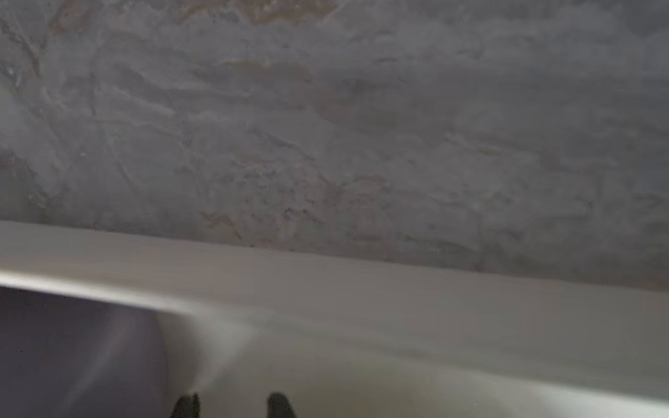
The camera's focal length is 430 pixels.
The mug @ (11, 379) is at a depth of 7.3 cm.
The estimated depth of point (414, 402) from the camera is 13.4 cm.
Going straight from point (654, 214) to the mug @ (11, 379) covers 15.3 cm.
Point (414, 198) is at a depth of 13.2 cm.
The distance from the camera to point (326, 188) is 13.3 cm.
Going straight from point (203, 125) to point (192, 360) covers 7.2 cm.
